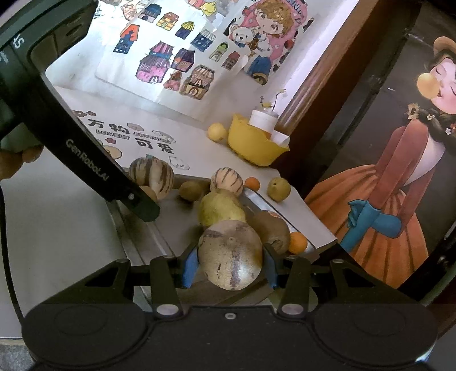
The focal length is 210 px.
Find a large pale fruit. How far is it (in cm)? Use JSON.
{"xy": [230, 254], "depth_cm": 12.2}
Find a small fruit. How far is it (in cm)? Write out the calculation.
Position in the image: (279, 188)
Endpoints: (270, 181), (286, 197)
Size in the image = √((286 − 270)² + (197 − 181)²) = 23 px
Physical size ≈ 5.3 cm
Depth = focal length × physical size ÷ size in the image = 210 × 5.3 ÷ 23 = 48.4 cm
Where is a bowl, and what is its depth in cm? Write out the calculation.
Position in the image: (247, 141)
Endpoints: (229, 128), (275, 159)
Size in the image = √((275 − 229)² + (159 − 128)²) = 55 px
Physical size ≈ 16.6 cm
Depth = focal length × physical size ÷ size in the image = 210 × 16.6 ÷ 55 = 63.4 cm
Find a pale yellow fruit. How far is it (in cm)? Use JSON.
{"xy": [217, 133], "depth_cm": 60.5}
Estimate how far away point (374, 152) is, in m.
0.696
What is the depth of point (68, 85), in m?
0.334
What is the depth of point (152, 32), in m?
0.364
